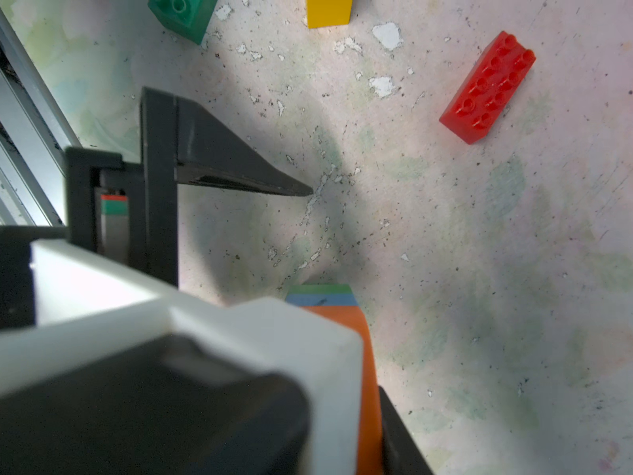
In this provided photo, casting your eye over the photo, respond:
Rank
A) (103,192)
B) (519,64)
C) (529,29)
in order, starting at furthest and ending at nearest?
1. (529,29)
2. (519,64)
3. (103,192)

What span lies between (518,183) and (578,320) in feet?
0.408

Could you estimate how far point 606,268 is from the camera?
23.0cm

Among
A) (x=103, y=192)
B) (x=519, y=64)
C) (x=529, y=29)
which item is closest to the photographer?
(x=103, y=192)

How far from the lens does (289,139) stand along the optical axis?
0.710 ft

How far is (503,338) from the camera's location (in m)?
0.230

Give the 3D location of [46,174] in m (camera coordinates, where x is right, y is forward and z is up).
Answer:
(-0.216, 0.213, 0.047)

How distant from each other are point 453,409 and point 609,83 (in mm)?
284

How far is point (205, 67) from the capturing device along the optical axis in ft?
0.697

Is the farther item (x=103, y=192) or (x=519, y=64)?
(x=519, y=64)

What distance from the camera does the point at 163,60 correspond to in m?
0.211

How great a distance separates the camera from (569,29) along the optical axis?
0.221 m

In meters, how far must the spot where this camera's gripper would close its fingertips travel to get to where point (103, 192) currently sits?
0.093

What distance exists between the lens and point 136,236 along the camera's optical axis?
0.082 m

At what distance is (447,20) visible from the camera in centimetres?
21.7

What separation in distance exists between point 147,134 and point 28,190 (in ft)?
0.728

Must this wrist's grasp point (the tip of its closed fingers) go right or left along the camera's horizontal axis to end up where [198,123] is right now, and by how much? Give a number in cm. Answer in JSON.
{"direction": "left", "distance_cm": 4.0}

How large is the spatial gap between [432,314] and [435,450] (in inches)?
4.54

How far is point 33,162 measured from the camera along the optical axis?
21.3 cm

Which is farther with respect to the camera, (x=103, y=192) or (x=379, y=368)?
(x=379, y=368)

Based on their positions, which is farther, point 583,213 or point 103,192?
point 583,213

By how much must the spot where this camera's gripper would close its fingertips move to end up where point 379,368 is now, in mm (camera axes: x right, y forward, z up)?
(54, 134, -52)

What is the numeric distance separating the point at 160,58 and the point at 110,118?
5.8 cm

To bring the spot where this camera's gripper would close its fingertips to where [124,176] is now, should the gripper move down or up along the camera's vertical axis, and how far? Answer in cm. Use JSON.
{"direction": "up", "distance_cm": 7.1}

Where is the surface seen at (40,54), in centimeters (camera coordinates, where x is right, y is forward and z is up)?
(-21.3, 21.0, 13.2)

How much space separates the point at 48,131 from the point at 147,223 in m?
0.219

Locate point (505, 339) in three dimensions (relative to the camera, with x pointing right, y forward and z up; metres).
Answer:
(0.163, 0.230, -0.082)
